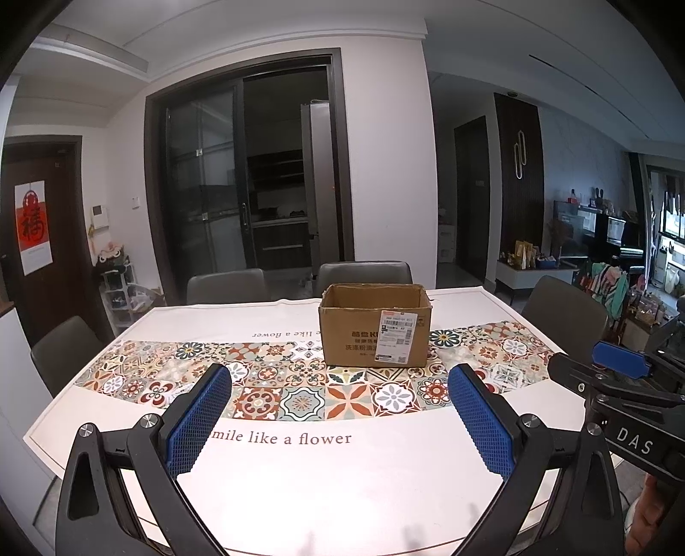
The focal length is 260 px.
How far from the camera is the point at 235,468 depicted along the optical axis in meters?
0.325

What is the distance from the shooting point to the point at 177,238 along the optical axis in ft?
5.783

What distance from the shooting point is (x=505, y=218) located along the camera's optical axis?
2.329m

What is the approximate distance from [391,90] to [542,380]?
1746 mm

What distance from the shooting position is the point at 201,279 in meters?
0.979

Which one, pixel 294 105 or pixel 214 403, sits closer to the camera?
pixel 214 403

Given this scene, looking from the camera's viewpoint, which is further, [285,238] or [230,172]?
[285,238]

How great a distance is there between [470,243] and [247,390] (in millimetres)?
3429

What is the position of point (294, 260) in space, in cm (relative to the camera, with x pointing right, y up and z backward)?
(-62.7, 42.0, -359.6)

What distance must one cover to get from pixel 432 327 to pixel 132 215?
2.199 m

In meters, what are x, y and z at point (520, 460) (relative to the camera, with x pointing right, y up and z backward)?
(0.053, -0.050, -0.052)

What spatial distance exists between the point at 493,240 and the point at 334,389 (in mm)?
2822

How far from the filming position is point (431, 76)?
1.875m

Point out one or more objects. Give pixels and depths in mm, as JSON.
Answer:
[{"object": "white tablecloth", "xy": [326, 475], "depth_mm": 322}, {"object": "open brown cardboard box", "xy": [375, 332], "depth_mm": 528}]

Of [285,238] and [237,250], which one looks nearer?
[237,250]

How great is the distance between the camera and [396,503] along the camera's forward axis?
0.266 m

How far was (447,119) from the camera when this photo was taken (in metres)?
2.939

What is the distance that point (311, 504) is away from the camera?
274mm
